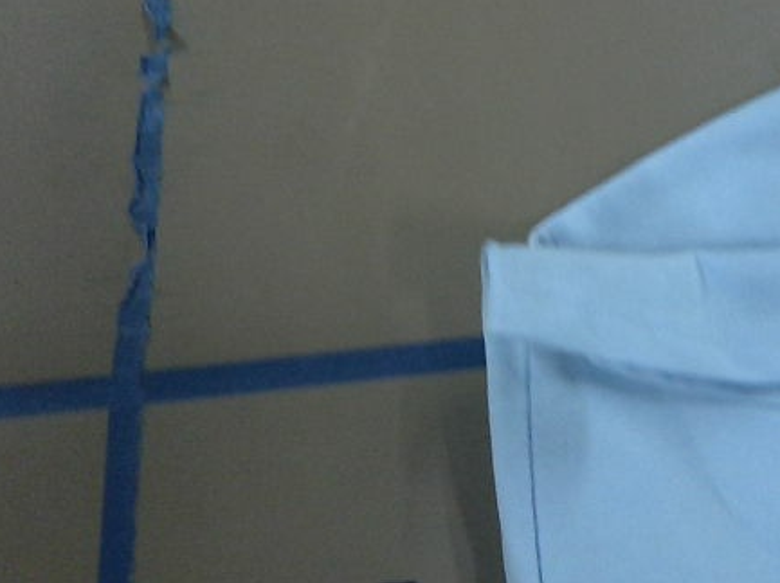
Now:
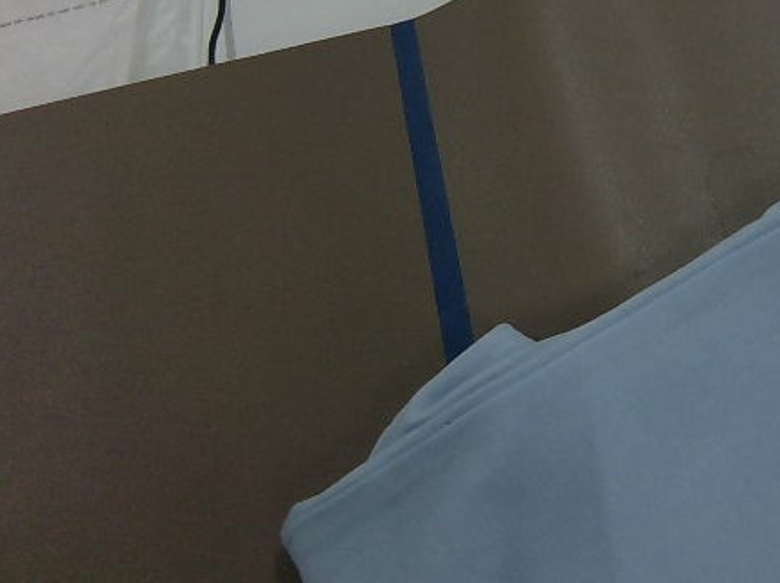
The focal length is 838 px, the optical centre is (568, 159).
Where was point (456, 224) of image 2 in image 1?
out of view
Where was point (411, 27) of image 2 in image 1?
out of view
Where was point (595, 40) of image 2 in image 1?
out of view
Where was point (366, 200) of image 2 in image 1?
out of view
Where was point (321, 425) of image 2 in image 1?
out of view
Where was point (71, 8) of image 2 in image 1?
out of view
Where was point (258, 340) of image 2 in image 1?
out of view
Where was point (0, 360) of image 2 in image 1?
out of view
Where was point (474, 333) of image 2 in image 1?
out of view
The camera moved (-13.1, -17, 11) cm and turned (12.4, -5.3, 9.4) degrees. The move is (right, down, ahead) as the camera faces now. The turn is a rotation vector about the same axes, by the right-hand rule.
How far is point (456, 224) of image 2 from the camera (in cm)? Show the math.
Match in image 1: out of view, so can't triangulate
Depth by eye ≈ 29.4 cm
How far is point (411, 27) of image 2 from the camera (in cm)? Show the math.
Match in image 1: out of view, so can't triangulate
Depth by eye ≈ 34.0 cm
